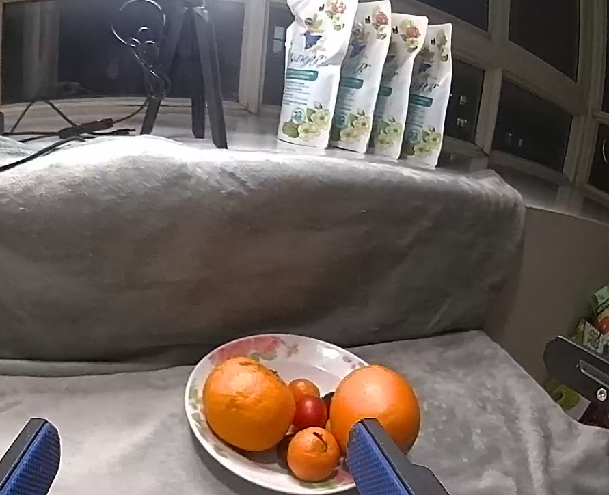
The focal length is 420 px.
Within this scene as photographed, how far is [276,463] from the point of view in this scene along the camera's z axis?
0.29 m

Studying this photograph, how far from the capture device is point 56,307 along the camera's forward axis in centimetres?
30.0

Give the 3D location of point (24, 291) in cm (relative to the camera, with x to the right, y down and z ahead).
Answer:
(-22.4, 3.0, 28.3)

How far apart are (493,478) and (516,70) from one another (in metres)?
1.54

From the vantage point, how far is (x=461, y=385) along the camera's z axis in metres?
0.42

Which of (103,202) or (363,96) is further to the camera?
(363,96)

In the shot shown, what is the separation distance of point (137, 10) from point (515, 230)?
3.206 feet

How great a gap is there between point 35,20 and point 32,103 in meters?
0.23

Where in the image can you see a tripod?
(194, 60)

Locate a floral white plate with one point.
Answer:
(322, 349)

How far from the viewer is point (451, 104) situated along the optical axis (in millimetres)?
1374

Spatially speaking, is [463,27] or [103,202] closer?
[103,202]

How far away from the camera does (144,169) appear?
12.05 inches

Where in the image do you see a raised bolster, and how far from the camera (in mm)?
[143,238], 309 mm

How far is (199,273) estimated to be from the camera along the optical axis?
33.9cm

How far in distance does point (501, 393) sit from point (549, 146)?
1649 mm

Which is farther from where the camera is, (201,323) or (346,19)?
(346,19)

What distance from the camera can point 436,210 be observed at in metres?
0.44

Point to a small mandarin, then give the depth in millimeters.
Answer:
[312,452], 251 millimeters

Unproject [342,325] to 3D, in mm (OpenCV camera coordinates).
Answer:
(41, 81, 444)

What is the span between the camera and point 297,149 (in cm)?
53.8
